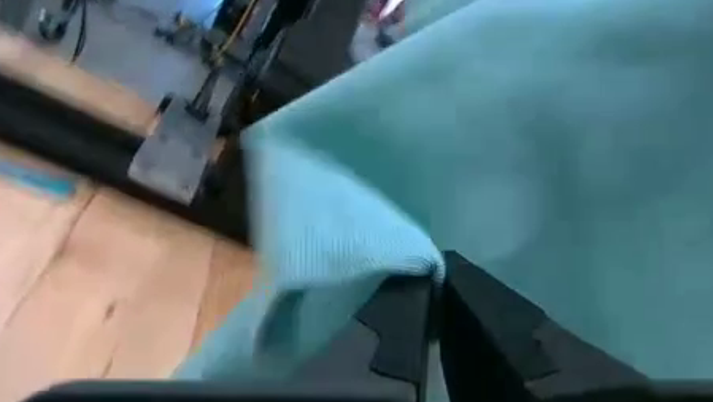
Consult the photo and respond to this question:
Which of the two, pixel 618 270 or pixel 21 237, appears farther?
pixel 21 237

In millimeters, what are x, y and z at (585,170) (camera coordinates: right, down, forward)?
(57, -8, 125)

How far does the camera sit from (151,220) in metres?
0.39

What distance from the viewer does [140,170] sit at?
398 millimetres

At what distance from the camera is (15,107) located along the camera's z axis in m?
0.40

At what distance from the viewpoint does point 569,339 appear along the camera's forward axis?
6.6 cm

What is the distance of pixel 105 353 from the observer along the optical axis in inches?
10.96

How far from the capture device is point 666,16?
0.12 metres

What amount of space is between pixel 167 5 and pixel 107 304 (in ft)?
11.12

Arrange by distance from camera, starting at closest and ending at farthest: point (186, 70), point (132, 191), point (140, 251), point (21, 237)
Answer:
point (21, 237)
point (140, 251)
point (132, 191)
point (186, 70)

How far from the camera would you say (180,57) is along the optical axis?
3064mm

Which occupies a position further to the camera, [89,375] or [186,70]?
[186,70]

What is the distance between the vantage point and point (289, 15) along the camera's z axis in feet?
2.09

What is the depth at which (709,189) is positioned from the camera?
12.5 cm

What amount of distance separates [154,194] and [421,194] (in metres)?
0.33

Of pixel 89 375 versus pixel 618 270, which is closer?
pixel 618 270

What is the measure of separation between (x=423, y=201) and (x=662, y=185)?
62 mm

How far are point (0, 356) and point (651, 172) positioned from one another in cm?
28.1

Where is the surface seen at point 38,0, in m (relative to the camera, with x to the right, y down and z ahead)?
(-1.467, -0.928, 2.414)

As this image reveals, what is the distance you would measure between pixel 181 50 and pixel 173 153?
303.0cm

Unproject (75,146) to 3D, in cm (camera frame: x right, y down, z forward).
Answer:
(-20.9, -4.1, 39.3)

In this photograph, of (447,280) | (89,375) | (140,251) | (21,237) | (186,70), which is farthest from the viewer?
(186,70)
